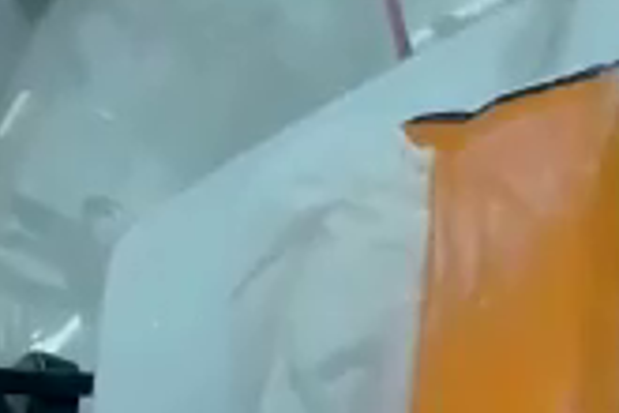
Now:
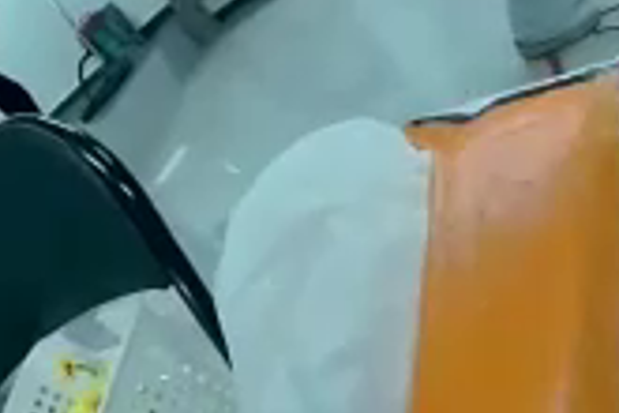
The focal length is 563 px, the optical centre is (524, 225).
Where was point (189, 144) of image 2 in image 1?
[32, 90]
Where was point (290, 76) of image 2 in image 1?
[132, 8]
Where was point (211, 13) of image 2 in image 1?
out of view
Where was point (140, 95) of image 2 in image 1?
out of view
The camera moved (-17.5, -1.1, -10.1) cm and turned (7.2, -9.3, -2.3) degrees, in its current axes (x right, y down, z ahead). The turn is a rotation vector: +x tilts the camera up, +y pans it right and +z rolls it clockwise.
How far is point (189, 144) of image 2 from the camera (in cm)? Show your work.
Match in image 1: (32, 90)
Lens distortion: too large to triangulate
Estimated depth ≈ 255.9 cm
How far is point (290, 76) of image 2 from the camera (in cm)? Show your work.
Match in image 1: (132, 8)
Lens distortion: too large to triangulate
Estimated depth ≈ 236.5 cm
